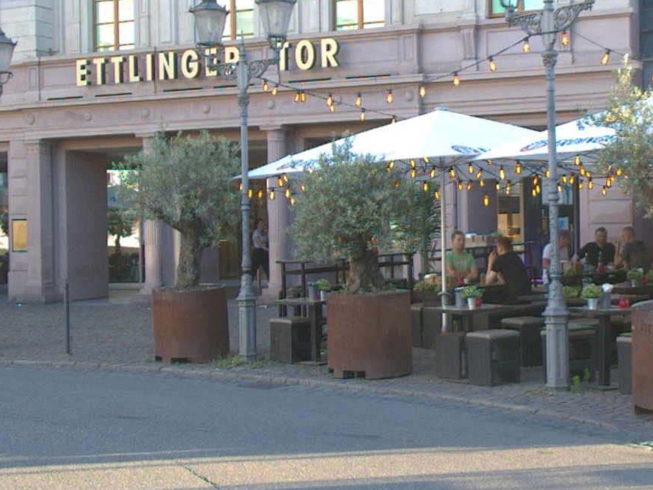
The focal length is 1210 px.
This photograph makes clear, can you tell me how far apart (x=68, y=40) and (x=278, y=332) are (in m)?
11.0

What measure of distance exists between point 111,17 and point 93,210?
4059mm

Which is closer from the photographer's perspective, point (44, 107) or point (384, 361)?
point (384, 361)

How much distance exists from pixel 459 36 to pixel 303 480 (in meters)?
15.3

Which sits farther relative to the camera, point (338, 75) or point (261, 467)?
point (338, 75)

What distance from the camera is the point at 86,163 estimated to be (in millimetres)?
26956

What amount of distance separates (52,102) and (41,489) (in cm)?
1914

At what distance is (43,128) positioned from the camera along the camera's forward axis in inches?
1023

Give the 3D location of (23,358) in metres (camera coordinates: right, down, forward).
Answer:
(-4.07, 1.46, 16.80)

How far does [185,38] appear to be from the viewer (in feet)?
83.2

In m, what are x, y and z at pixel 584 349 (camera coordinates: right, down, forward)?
(2.65, 1.03, 12.34)

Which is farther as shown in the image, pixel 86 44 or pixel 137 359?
pixel 86 44

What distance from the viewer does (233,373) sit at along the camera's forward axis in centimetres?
1439

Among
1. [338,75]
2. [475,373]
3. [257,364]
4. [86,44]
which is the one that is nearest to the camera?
[475,373]

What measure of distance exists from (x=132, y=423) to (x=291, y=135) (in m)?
14.1

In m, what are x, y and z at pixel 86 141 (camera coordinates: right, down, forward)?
(-5.08, -2.08, 26.18)

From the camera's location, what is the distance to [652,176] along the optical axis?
33.2 feet

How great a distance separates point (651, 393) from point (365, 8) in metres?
14.9

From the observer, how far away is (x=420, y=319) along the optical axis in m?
16.4

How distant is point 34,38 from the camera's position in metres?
26.4

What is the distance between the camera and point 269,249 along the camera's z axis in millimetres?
27338

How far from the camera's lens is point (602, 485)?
7189mm

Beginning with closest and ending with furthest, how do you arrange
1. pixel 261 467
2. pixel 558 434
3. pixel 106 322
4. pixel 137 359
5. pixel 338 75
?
pixel 261 467 → pixel 558 434 → pixel 137 359 → pixel 106 322 → pixel 338 75
